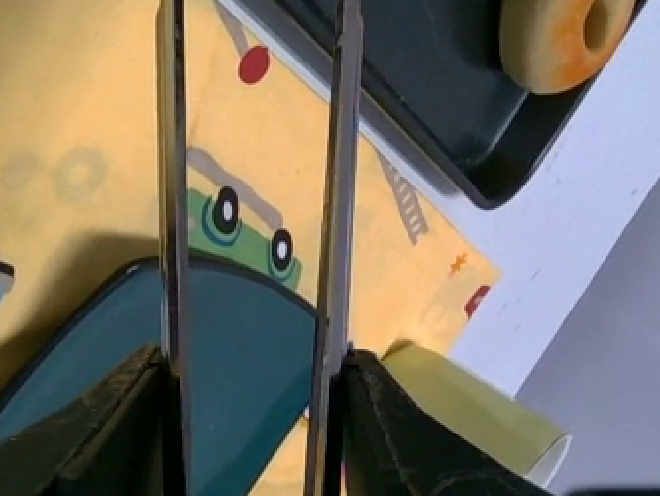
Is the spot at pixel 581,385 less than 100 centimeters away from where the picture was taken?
Yes
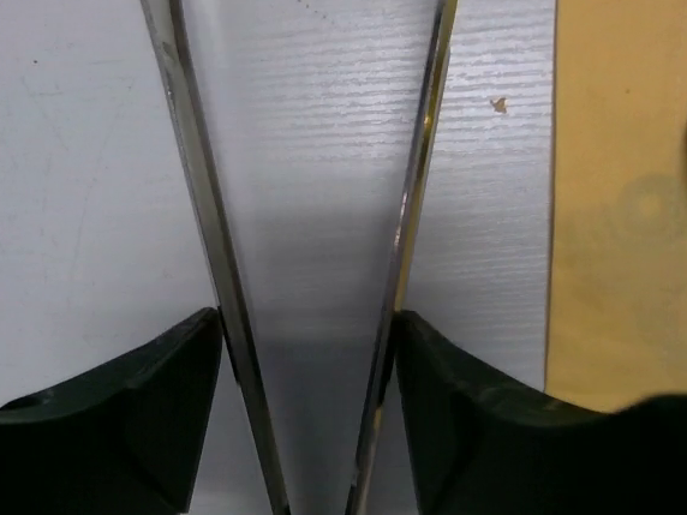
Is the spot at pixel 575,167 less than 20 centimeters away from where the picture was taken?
Yes
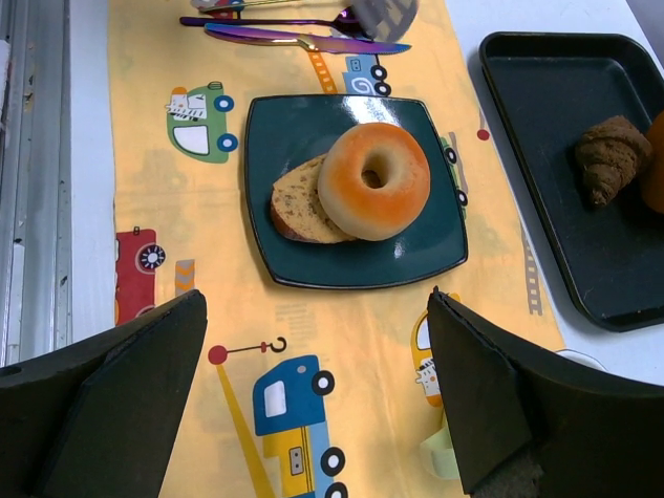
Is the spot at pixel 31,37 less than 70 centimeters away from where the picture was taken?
Yes
